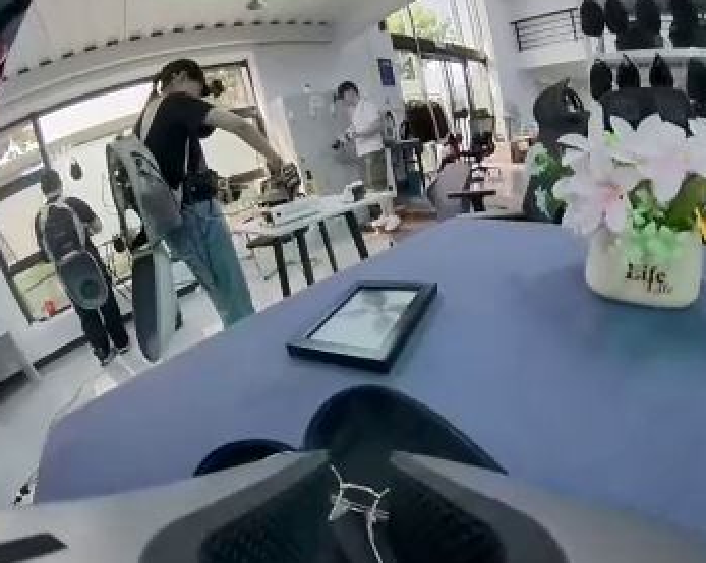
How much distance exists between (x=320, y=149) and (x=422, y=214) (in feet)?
5.075

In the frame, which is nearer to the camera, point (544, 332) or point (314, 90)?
point (544, 332)

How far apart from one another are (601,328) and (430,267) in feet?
0.852

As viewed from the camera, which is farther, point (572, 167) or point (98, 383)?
point (98, 383)

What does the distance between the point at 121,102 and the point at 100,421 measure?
4.410 m

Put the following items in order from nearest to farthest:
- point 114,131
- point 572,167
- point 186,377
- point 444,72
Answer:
1. point 572,167
2. point 186,377
3. point 114,131
4. point 444,72

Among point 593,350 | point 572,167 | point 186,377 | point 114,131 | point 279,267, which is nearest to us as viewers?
point 593,350

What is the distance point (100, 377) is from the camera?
2158mm

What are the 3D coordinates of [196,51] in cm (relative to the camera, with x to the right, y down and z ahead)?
(-190.3, -284.1, 309.8)

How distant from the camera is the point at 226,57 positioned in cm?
342.9

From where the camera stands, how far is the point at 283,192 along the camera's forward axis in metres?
1.531

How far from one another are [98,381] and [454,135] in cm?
620.3

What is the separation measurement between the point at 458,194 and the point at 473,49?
603.0cm

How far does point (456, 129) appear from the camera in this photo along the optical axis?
5294 millimetres

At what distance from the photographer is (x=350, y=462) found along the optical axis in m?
0.189

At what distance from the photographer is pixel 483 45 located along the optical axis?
17.544ft

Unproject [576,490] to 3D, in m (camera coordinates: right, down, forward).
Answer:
(0.126, 0.115, 0.126)

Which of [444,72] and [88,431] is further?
[444,72]

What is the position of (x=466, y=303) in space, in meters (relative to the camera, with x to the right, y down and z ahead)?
(0.132, 0.025, 0.342)

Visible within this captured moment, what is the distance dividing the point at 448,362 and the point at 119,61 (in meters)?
4.339

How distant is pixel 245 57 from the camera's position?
3.566 m

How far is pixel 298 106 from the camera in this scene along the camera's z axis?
11.521ft

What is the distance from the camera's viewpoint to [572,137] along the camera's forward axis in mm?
264
